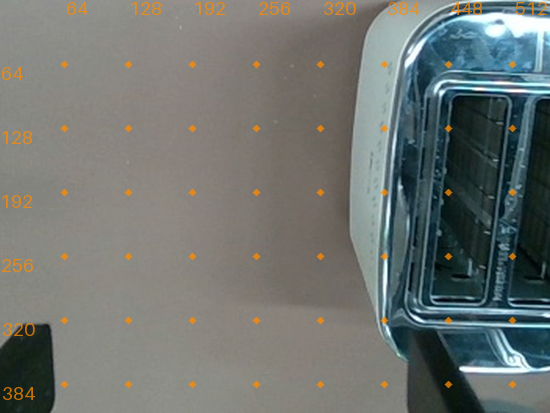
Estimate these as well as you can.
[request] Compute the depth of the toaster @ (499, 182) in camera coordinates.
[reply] 38.5 centimeters
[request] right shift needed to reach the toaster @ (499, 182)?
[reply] Yes
